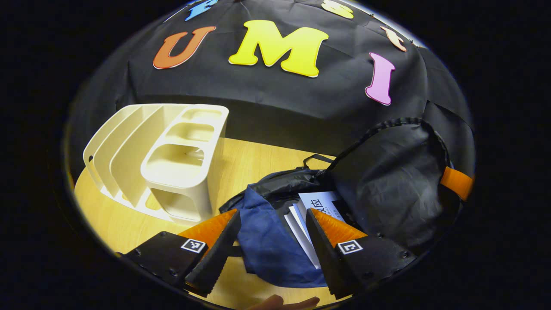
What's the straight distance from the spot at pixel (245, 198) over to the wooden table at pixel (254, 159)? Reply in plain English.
A straight line from the spot at pixel (245, 198) to the wooden table at pixel (254, 159) would be 8.4 inches long.
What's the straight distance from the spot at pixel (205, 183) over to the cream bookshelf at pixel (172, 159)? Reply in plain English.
A straight line from the spot at pixel (205, 183) to the cream bookshelf at pixel (172, 159) would be 3.9 inches long.
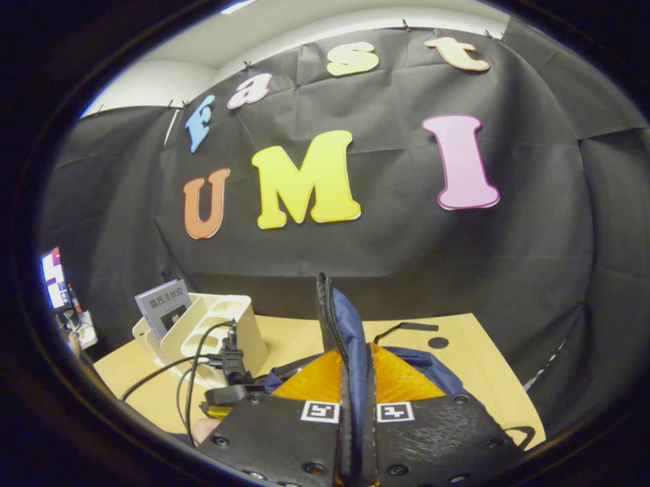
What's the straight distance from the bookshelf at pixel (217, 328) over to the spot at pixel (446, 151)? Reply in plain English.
A straight line from the bookshelf at pixel (217, 328) to the spot at pixel (446, 151) would be 29.8 inches long.
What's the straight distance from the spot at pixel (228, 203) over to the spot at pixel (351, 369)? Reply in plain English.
A straight line from the spot at pixel (228, 203) to the spot at pixel (351, 369) would be 32.0 inches long.
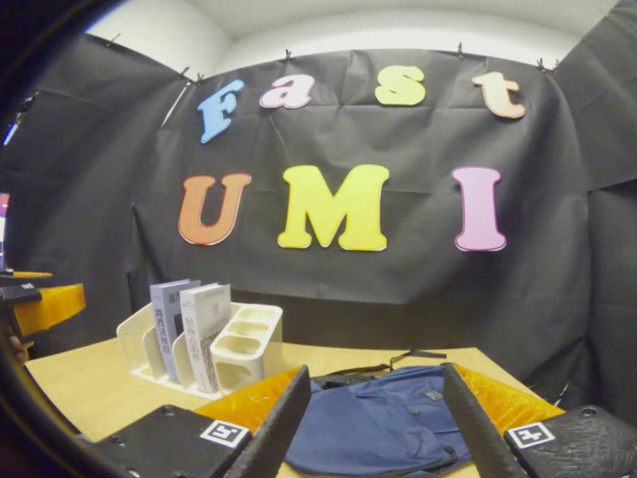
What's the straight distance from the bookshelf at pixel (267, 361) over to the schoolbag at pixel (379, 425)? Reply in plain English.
A straight line from the bookshelf at pixel (267, 361) to the schoolbag at pixel (379, 425) would be 9.7 inches long.
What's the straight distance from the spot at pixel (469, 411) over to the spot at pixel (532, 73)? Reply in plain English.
A straight line from the spot at pixel (469, 411) to the spot at pixel (532, 73) would be 56.6 inches long.
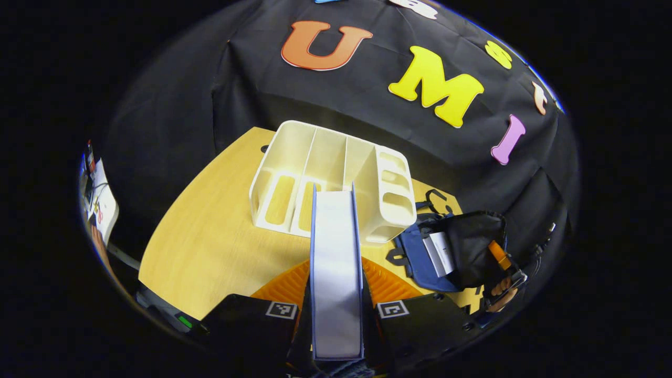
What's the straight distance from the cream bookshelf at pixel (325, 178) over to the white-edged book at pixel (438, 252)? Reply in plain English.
A straight line from the cream bookshelf at pixel (325, 178) to the white-edged book at pixel (438, 252) would be 17.1 inches long.
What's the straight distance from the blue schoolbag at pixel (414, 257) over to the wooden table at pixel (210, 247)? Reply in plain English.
A straight line from the blue schoolbag at pixel (414, 257) to the wooden table at pixel (210, 247) would be 20.0 inches long.
